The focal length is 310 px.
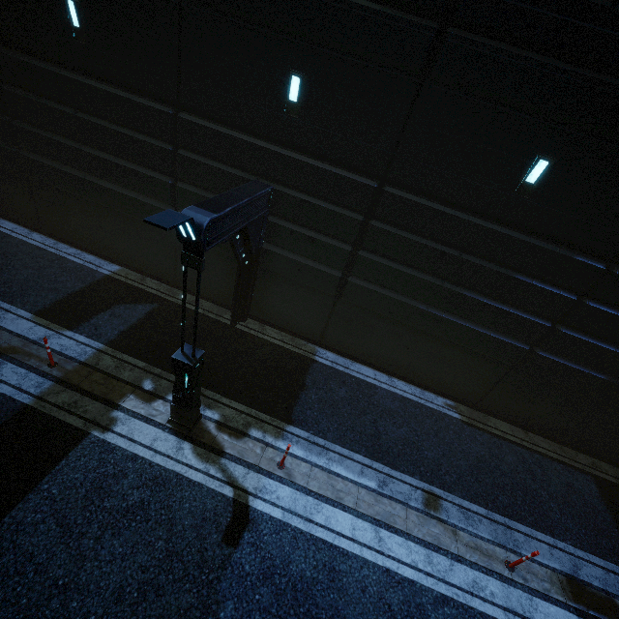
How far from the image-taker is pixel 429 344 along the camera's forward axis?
10.3m

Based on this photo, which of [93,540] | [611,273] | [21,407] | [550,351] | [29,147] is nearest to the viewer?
[93,540]

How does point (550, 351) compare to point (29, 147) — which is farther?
point (29, 147)

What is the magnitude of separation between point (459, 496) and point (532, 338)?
4.89 metres

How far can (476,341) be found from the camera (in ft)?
31.3

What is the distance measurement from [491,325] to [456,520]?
5.29 m

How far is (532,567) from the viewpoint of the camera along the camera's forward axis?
23.9ft

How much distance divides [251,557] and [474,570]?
5.02 metres

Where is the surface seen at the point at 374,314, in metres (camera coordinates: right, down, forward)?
(2.17, 0.18, 10.28)

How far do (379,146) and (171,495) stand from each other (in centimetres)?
934

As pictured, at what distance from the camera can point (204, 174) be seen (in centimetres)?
915

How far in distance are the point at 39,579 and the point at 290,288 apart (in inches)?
334

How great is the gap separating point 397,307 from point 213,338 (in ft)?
20.0

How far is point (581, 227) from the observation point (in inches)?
295

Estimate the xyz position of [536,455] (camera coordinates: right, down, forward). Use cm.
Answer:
(739, 474, 1009)

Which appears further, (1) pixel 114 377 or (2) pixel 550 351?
(2) pixel 550 351

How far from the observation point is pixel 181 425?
7.49 meters

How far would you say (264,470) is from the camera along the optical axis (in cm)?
743

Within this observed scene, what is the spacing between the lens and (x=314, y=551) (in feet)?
21.0

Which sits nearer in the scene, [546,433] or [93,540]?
[93,540]

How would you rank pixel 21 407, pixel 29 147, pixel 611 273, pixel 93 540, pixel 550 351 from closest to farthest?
pixel 93 540 < pixel 21 407 < pixel 611 273 < pixel 550 351 < pixel 29 147

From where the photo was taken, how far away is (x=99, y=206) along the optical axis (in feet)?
36.3

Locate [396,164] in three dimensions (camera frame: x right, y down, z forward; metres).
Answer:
(2.20, -3.67, 7.86)
